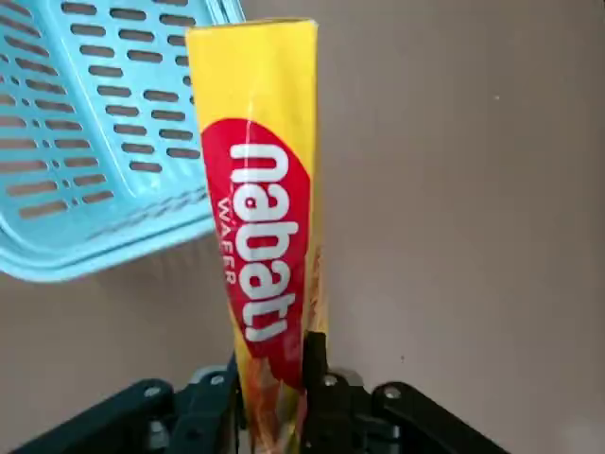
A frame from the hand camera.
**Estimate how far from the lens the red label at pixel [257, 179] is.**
8.2 cm

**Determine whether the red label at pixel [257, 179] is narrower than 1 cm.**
no

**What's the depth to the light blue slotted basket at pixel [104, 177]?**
40.1 cm

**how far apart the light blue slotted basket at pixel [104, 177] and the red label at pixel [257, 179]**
38.5 cm

